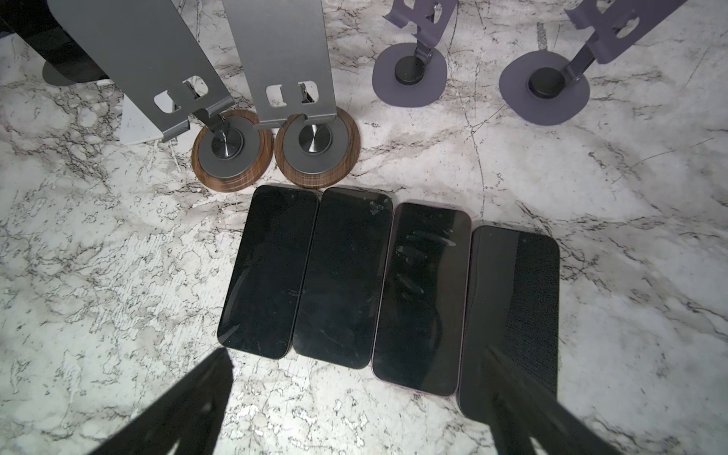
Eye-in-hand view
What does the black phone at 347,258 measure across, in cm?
Approx. 7.0 cm.
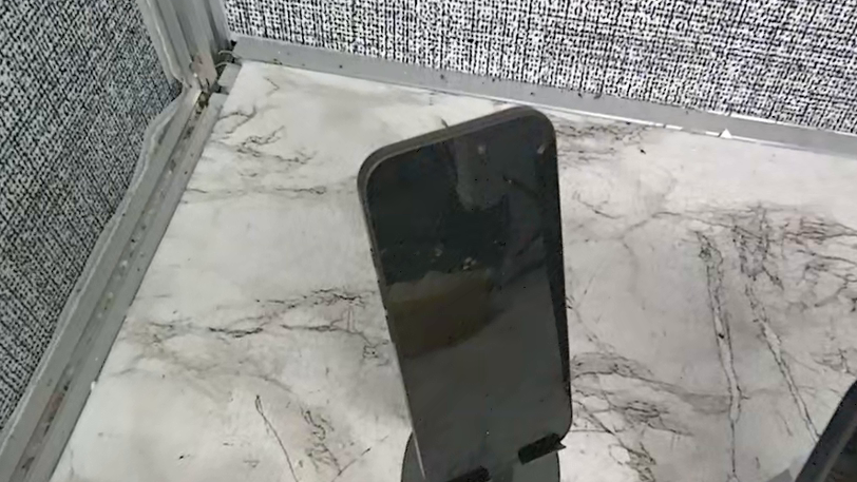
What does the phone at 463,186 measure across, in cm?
Approx. 7.1 cm.
